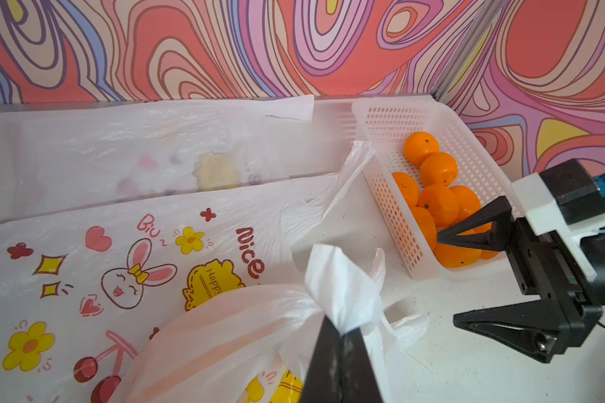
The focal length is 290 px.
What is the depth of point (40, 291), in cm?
30.9
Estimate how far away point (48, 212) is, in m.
0.36
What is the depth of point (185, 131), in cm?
47.9
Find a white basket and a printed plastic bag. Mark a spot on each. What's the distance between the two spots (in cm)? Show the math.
White basket: pixel (389, 118), depth ≈ 61.2 cm
Printed plastic bag: pixel (118, 154), depth ≈ 42.3 cm
Offset in the image plane ≈ 44.7 cm
Depth offset = 61.2 - 42.3 = 18.9 cm
Distance = √(offset in the image plane² + depth offset²) = √(44.7² + 18.9²) = 48.5 cm
